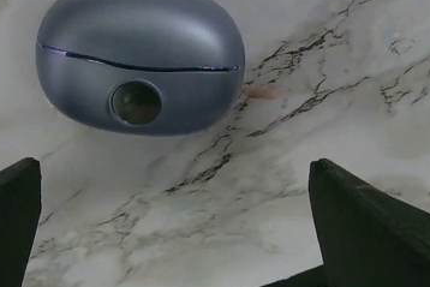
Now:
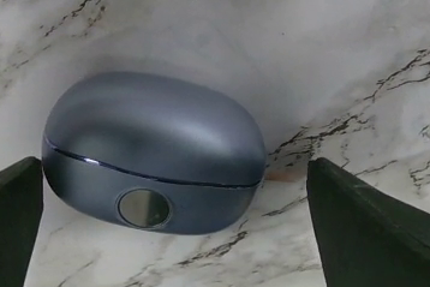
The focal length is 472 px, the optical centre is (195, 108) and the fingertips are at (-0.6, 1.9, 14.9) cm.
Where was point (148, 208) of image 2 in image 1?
[139, 105]
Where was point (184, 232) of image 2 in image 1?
[172, 131]
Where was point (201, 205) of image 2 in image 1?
[188, 95]
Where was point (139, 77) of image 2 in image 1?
out of view
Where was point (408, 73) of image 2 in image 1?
out of view
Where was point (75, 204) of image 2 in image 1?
[67, 108]
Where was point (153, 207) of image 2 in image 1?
[143, 103]
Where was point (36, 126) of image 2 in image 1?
[33, 37]
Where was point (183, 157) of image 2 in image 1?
[171, 48]
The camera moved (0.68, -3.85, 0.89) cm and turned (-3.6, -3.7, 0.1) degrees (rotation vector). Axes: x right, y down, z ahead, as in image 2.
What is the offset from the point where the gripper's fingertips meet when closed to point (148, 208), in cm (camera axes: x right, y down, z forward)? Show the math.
Match in image 1: (139, 105)
Lens distortion: small
Corrected for the turn = (139, 105) rotated by (3.6, 3.7, -0.1) degrees = (170, 75)
Parallax in y = 75 − 208 = -133 px
Pixels from centre = 75 − 108 = -33 px
Depth = (focal length × move down − pixels from centre × move ahead) ÷ parallax = (472 × (-3.85) − (-33) × 0.89) ÷ (-133) = (-1817.2 − (-29.37)) ÷ (-133) = -1787.83 ÷ (-133) = 13.4 cm
Right of the camera = (x − centre x) × depth ÷ focal length = (148 − 195) × 13.4 ÷ 472 = -1.3 cm
Down from the camera = (y − centre y) × depth ÷ focal length = (208 − 108) × 13.4 ÷ 472 = 2.8 cm
From the fingertips = (right, down, depth) − fingertips = (-1.3, 2.8, 13.4) − (-0.6, 1.9, 14.9) = (-0.7, 0.9, -1.5) cm
Between the fingers? yes
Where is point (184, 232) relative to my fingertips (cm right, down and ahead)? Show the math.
Match in image 1: (172, 131)
Lens distortion: small
Corrected for the turn = (172, 131) rotated by (3.6, 3.7, -0.1) degrees = (203, 101)
Parallax in y = 101 − 232 = -131 px
Pixels from centre = 101 − 108 = -7 px
Depth = (focal length × move down − pixels from centre × move ahead) ÷ parallax = (472 × (-3.85) − (-7) × 0.89) ÷ (-131) = (-1817.2 − (-6.23)) ÷ (-131) = -1810.97 ÷ (-131) = 13.8 cm
Right of the camera = (x − centre x) × depth ÷ focal length = (184 − 195) × 13.8 ÷ 472 = -0.3 cm
Down from the camera = (y − centre y) × depth ÷ focal length = (232 − 108) × 13.8 ÷ 472 = 3.6 cm
From the fingertips = (right, down, depth) − fingertips = (-0.3, 3.6, 13.8) − (-0.6, 1.9, 14.9) = (0.3, 1.7, -1.1) cm
Between the fingers? yes
